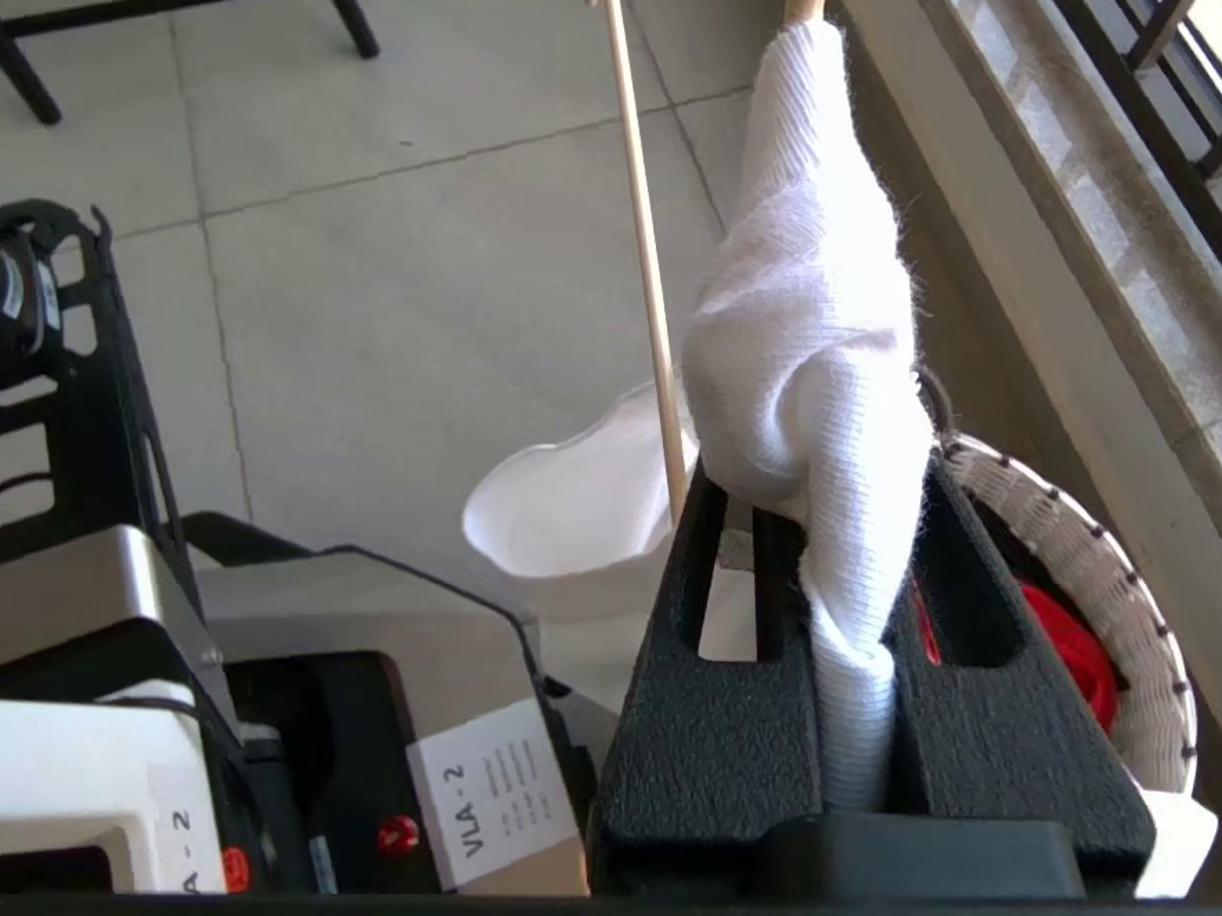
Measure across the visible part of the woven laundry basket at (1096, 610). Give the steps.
Real size: about 24.3 cm
Edge pixels: (1006, 457), (1195, 777)
Size in the image = sqrt((1195 - 1006)^2 + (777 - 457)^2) = 372 px
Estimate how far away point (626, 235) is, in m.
1.140
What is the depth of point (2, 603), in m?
0.451
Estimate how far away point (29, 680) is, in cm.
44.6
